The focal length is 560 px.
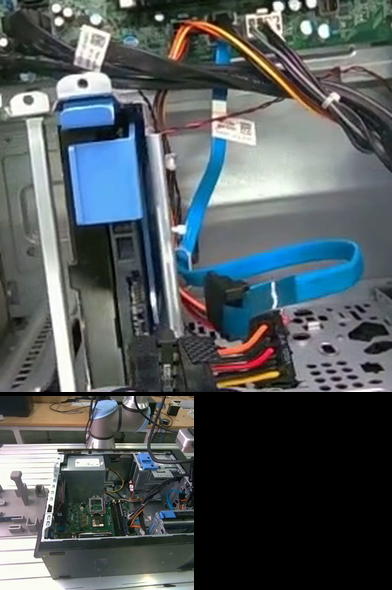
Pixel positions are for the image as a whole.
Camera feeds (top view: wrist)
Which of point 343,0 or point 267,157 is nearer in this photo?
point 343,0

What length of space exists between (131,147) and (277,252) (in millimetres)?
82

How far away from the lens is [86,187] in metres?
0.177

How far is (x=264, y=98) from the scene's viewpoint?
0.937ft

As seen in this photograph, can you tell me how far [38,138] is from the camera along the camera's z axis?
17.7 centimetres

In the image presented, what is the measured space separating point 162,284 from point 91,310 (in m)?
0.026

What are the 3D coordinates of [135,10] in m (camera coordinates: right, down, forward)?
(-0.034, -0.104, 0.302)

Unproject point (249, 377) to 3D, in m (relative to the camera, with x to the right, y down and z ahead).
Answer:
(0.016, 0.057, 0.185)

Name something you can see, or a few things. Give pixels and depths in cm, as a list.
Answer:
- disk (104, 172): 17.7 cm

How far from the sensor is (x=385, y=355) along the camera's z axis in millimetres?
282

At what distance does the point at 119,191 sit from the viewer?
179 mm

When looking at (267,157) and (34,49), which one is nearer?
(34,49)

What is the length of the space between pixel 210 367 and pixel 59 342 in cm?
6.7

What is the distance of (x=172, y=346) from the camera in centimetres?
15.7

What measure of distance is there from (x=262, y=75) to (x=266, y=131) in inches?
2.94

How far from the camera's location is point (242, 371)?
0.605ft

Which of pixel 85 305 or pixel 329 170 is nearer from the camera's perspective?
pixel 85 305

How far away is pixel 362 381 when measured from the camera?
0.258 metres
